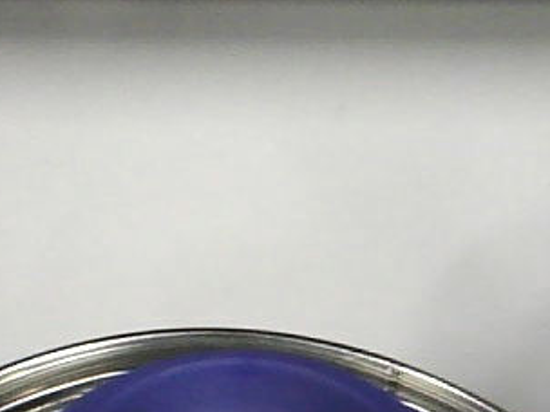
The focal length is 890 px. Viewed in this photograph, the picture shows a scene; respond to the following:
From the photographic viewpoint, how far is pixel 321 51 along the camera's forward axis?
38.5 cm

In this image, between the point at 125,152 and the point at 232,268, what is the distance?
78 mm

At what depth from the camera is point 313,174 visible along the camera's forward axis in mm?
411

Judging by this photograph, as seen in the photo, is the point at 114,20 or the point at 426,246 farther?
the point at 426,246

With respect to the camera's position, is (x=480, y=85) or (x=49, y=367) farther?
(x=480, y=85)

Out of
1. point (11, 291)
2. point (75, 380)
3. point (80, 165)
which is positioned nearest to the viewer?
point (75, 380)

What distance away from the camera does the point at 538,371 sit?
47.6 cm

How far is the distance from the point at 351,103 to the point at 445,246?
0.09 meters

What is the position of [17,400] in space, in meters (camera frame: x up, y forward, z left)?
(-0.039, 0.174, 0.051)

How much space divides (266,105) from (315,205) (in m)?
0.06

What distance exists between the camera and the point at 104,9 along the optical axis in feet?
1.21

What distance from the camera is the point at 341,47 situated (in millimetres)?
385

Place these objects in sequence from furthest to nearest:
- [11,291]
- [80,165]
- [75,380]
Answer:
1. [11,291]
2. [80,165]
3. [75,380]

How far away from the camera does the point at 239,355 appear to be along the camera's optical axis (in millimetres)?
125

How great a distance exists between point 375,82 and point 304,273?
0.329 ft

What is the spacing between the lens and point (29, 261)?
41.5cm

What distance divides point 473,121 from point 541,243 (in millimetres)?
76

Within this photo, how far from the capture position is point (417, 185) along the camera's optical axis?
0.42 metres

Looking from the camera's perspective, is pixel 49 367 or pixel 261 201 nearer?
pixel 49 367

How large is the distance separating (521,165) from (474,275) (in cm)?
6.1

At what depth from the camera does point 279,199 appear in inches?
16.32

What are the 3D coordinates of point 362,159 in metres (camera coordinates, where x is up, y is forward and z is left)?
(0.021, 0.410, -0.040)

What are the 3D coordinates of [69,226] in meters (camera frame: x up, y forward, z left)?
(-0.010, 0.409, 0.095)
